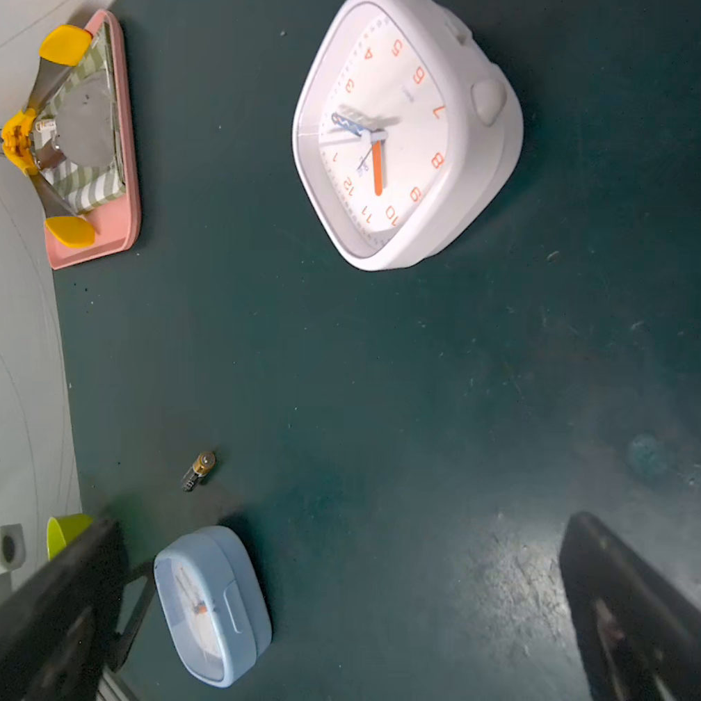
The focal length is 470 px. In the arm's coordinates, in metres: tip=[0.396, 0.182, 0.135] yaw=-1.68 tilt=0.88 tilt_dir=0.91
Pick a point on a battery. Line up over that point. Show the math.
Battery: pixel (201, 469)
Where the gripper would land: (570, 410)
Error right in the image ≈ -0.278 m
Error up in the image ≈ -0.106 m
Image right, in the arm's axes = (cos(yaw), sin(yaw)) = (cos(-1.68), sin(-1.68)) = (-0.109, -0.994)
Image up, in the arm's axes = (-sin(yaw), cos(yaw)) = (0.994, -0.109)
Move = error right * image right + error up * image up = -0.278 * (-0.109, -0.994) + (-0.106) * (0.994, -0.109) = (-0.075, 0.288) m
Goal = tip + move = (0.396, 0.182) + (-0.075, 0.288) = (0.321, 0.470) m
Length of the move = sqrt((-0.075)^2 + 0.288^2) = 0.298 m
Lined up to begin with (within 0.02 m)? 0.298 >= 0.02, so no
